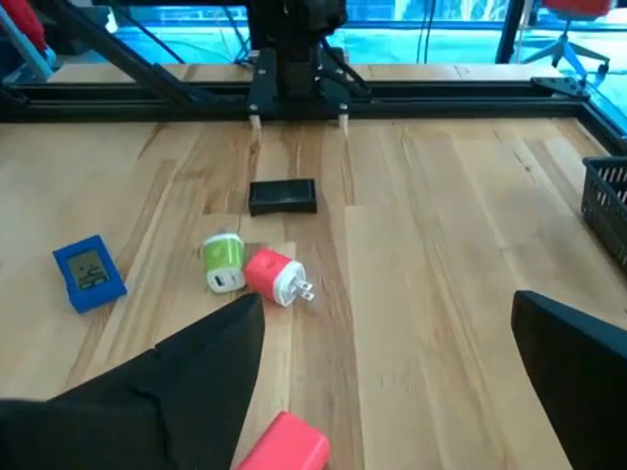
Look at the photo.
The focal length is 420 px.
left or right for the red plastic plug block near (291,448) Left
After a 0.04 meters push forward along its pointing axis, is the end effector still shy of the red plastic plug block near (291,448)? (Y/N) Y
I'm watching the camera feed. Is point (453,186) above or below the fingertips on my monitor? Above
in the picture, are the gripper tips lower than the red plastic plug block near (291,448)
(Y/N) N
